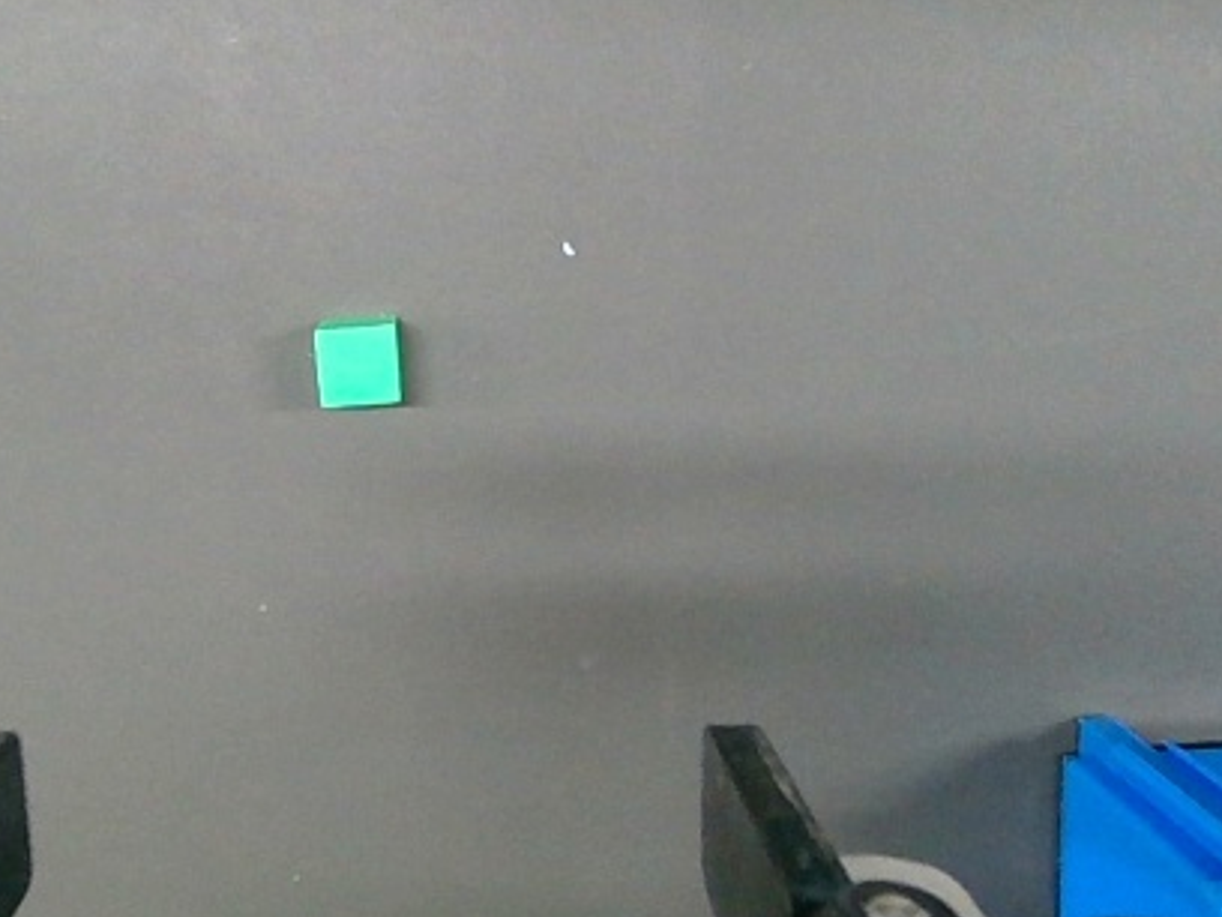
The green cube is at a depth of 21 in.
